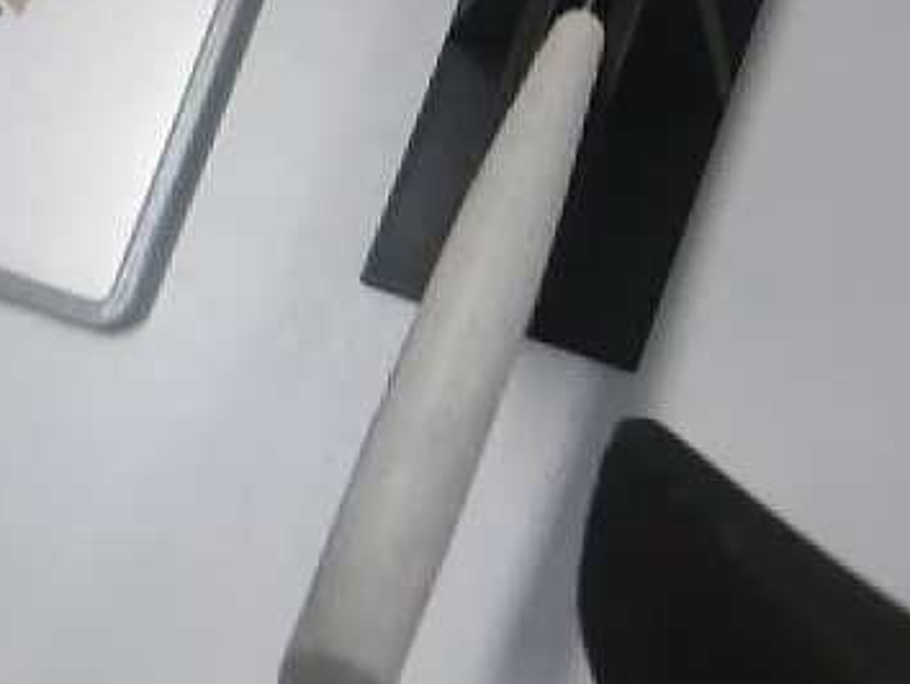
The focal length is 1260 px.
How far must the jaws travel forward to reach the level of the black stand at [669, 75] in inches? Reply in plain English.
Answer: About 8 in, forward only.
Looking at the gripper, is the black stand at [669, 75] off to its left or its right? Reply in plain English.
Answer: Right, I think.
Tell me whether the handle at [417, 461] is left or right of the end effector. Reply in plain English.
Answer: Right, I think.
Advance the TCP 5.3 in along its approach direction: would it remain short of the handle at [417, 461]? Reply YES or NO.
Answer: NO
